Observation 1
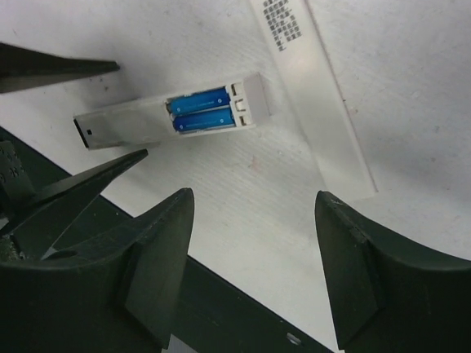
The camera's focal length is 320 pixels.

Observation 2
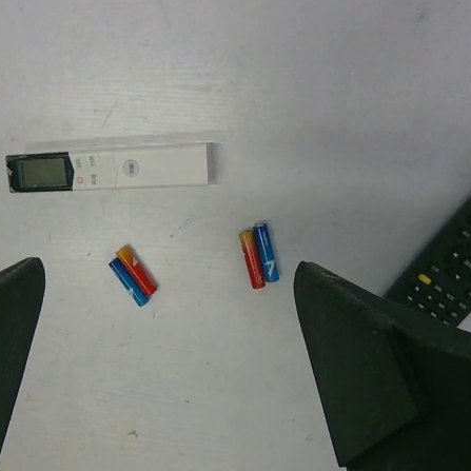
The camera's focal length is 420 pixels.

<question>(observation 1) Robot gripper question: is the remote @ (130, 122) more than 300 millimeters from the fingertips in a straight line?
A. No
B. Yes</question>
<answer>A</answer>
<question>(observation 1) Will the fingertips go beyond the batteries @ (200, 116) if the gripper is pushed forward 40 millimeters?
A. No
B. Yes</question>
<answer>A</answer>
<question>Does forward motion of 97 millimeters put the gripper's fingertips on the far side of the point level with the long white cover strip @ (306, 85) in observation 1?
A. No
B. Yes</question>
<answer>B</answer>
